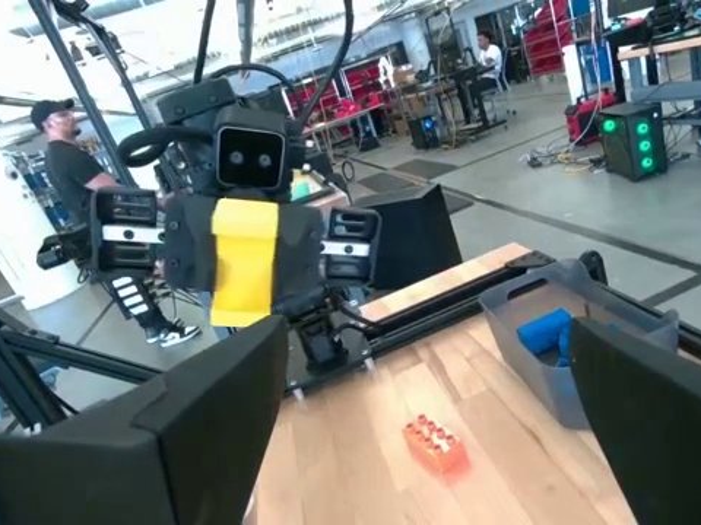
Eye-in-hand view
I want to know how far the spot at pixel [617, 279] is from the spot at pixel [378, 51]. Answer in cm. Number only.
Answer:
404
For this image, determine the depth of the spot at pixel [459, 479]. Answer in cm. Number only.
Answer:
44
How far does the camera sit from the spot at pixel [400, 92] in cm? Number only.
Answer:
540
